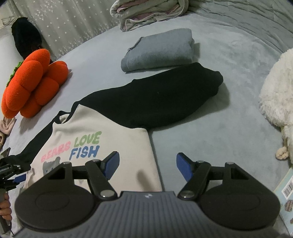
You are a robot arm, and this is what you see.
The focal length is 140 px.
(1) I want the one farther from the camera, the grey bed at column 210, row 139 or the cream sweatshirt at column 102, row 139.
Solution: The cream sweatshirt, it's more distant.
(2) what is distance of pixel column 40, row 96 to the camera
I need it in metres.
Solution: About 0.448 metres from the camera.
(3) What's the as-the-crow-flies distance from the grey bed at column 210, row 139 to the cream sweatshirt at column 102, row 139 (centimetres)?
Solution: Roughly 18.6 centimetres in a straight line.
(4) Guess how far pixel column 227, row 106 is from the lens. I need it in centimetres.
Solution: I'd estimate 19.9 centimetres.
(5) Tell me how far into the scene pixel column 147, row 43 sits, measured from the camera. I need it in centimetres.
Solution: The camera is 34.7 centimetres from pixel column 147, row 43.
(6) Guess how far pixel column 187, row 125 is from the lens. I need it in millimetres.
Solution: The camera is 207 millimetres from pixel column 187, row 125.
